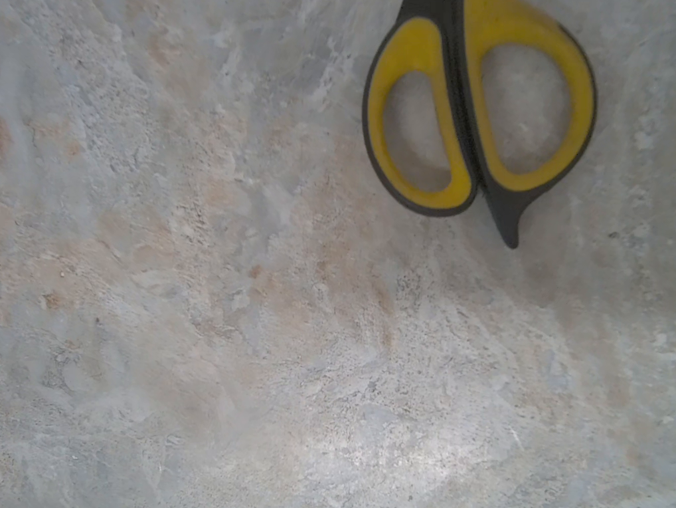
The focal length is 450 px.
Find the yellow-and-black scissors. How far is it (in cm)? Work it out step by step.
Location: (460, 16)
Opposite edges: (390, 31), (596, 106)
Span in the image = √((596 − 390)² + (106 − 31)²) = 219 px
Real span ≈ 6.4 cm
Distance from the camera = focal length × real span ÷ span in the image = 450 × 6.4 ÷ 219 = 13.2 cm
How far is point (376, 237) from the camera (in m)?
0.158
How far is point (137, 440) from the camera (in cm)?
19.6
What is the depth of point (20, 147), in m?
0.176
